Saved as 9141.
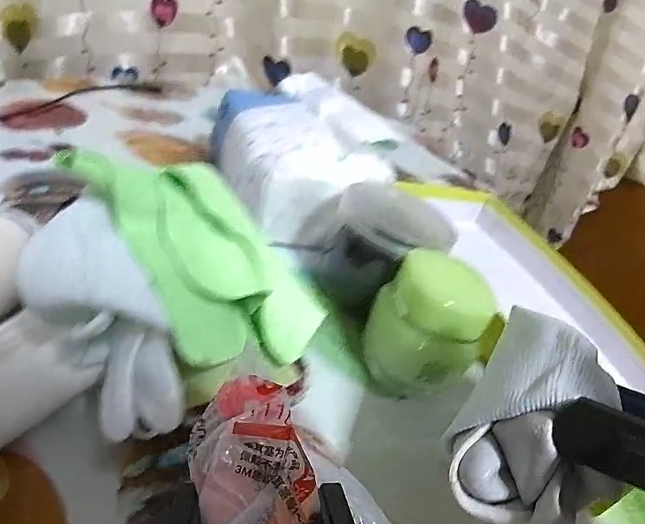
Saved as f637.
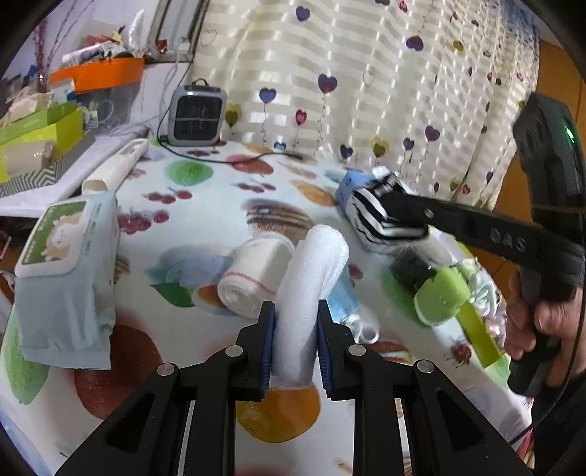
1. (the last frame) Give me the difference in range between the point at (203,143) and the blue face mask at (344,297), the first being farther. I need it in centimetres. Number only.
22.3
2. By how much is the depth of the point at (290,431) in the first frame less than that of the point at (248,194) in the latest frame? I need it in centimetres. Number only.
21.6
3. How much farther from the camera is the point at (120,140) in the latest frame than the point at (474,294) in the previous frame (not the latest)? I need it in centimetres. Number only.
15.1
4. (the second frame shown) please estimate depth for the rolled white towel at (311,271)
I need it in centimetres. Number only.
11.9
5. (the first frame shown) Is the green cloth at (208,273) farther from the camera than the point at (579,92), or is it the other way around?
point at (579,92)
